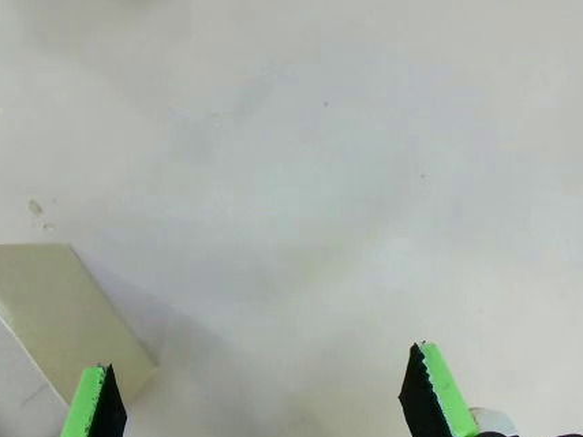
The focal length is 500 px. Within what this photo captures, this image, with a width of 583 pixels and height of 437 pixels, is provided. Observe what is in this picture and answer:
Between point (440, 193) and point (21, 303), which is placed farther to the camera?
point (440, 193)

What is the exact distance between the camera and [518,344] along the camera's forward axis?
0.230 meters

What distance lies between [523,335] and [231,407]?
0.152m

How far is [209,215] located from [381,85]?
4.31 inches

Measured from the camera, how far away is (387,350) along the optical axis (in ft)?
0.760

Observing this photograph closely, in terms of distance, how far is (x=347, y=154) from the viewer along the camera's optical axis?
0.797 ft

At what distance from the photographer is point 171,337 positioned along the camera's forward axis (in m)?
0.236

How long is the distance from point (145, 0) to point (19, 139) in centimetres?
10.8

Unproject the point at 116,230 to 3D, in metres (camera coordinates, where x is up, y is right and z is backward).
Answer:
(-0.005, -0.089, -0.243)

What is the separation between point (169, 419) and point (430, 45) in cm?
23.7

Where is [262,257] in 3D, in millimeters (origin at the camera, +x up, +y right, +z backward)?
(-19, -14, -239)

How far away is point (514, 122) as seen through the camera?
242 mm

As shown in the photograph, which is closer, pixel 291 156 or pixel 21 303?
pixel 21 303

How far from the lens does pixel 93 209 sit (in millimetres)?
244

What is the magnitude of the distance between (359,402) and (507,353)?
0.260 feet

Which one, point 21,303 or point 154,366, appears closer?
point 21,303

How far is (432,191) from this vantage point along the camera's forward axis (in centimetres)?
23.9

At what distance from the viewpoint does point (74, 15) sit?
0.843 ft

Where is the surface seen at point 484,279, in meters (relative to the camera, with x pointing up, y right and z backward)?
(-0.029, 0.096, -0.234)

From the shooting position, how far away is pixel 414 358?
128 millimetres

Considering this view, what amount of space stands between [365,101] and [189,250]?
0.116 meters
